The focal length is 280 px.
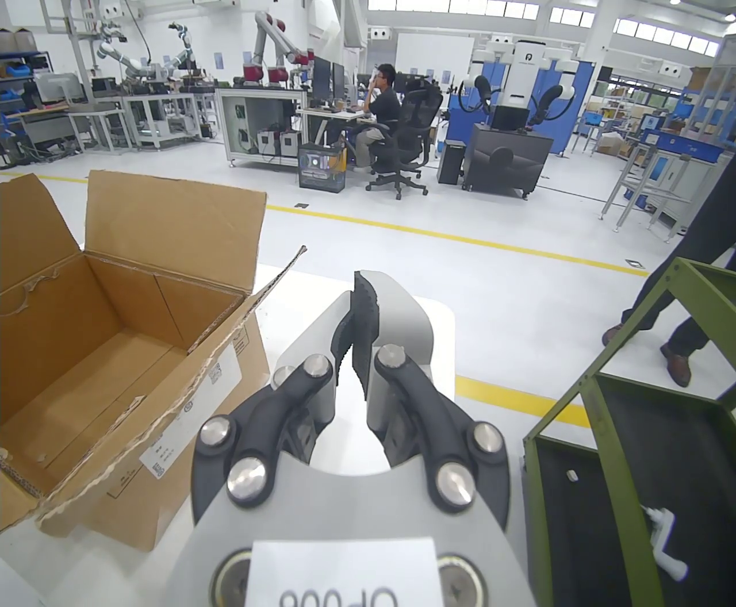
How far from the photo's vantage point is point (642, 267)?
199.9 centimetres

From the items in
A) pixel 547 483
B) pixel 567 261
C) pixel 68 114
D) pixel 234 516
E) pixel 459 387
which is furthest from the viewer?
pixel 68 114

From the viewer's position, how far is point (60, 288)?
36.9 centimetres

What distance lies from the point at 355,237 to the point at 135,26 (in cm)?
640.5

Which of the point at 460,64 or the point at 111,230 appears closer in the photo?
the point at 111,230

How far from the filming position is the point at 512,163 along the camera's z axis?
2.82 meters

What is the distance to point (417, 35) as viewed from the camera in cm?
495.1

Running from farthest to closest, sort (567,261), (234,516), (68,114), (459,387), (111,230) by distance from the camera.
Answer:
(68,114), (567,261), (459,387), (111,230), (234,516)

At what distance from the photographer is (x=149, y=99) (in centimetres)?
364.8

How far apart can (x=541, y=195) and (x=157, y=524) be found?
4032mm

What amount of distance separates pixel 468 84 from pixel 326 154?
1.74m

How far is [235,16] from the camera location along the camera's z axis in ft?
16.10

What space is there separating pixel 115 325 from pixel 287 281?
0.32 metres

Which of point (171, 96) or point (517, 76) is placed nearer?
point (517, 76)

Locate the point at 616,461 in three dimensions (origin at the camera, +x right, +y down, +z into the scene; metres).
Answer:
(0.503, 0.327, 0.484)

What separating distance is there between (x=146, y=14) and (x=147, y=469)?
779.2cm

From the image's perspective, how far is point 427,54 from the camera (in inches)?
198.15

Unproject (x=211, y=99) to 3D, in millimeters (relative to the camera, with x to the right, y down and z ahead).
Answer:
(-2571, -3438, 4720)

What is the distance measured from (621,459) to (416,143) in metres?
2.72

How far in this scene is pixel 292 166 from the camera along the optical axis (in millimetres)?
3431

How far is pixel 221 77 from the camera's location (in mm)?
5321

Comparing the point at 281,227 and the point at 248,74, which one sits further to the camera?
the point at 248,74

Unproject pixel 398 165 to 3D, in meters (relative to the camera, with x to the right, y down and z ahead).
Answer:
(0.394, -1.238, 2.663)
